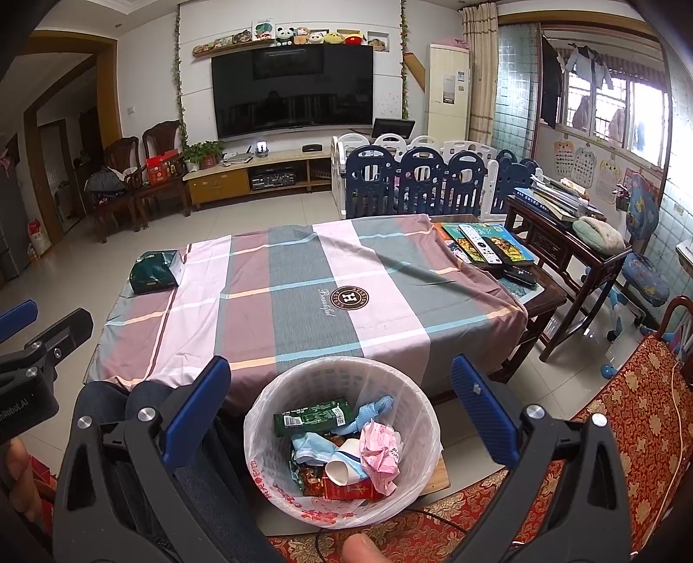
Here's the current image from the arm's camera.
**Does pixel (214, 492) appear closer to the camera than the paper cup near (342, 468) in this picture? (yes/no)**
Yes.

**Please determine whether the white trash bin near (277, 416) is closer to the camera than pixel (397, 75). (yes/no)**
Yes.

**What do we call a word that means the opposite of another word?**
A word that means the opposite of another is called an antonym.

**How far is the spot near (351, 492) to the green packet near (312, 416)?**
Somewhere around 15.8 centimetres.

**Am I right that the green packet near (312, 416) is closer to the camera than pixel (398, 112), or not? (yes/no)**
Yes.

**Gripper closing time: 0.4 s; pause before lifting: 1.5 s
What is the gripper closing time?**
The gripper closing time is 0.4 s.

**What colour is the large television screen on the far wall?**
The television screen is black.

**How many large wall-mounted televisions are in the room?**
One

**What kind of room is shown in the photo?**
A living room

